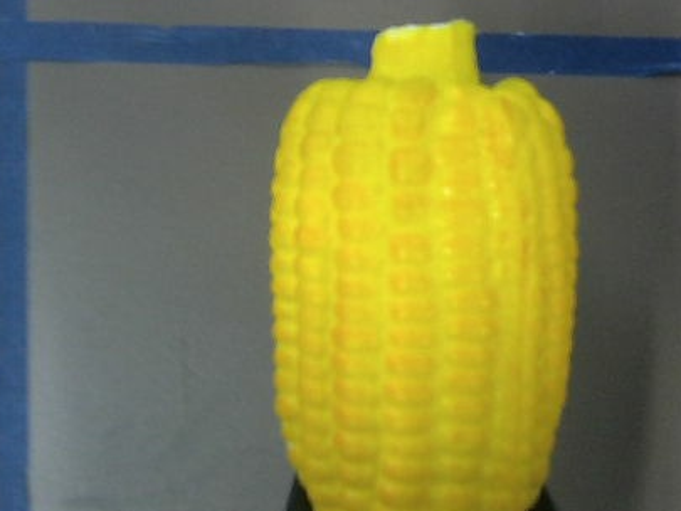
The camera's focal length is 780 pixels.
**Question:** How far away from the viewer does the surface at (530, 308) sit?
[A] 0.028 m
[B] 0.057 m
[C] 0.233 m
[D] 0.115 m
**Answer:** D

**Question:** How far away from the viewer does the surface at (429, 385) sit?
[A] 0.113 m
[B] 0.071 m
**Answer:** A

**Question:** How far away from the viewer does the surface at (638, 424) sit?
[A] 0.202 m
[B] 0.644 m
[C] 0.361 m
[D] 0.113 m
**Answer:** A

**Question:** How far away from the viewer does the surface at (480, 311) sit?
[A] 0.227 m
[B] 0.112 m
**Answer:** B

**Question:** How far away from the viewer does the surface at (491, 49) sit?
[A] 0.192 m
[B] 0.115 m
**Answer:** A

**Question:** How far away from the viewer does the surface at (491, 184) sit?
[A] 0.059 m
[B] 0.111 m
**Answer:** B

